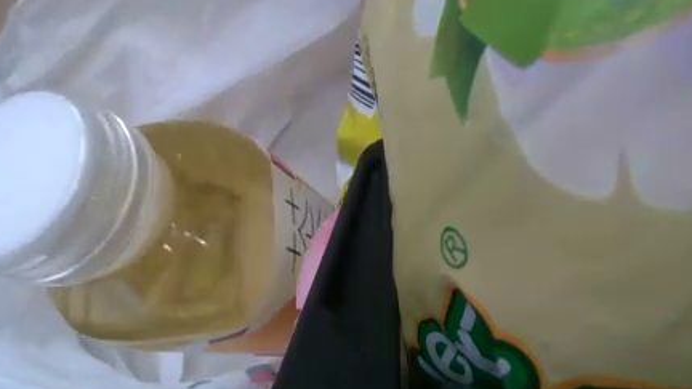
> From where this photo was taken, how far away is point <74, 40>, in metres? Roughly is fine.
0.25
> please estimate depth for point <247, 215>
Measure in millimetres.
158
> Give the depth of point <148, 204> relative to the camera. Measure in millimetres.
141
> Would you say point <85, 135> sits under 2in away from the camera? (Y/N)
N
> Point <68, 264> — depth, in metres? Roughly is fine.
0.13
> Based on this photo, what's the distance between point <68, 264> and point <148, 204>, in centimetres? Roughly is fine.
2
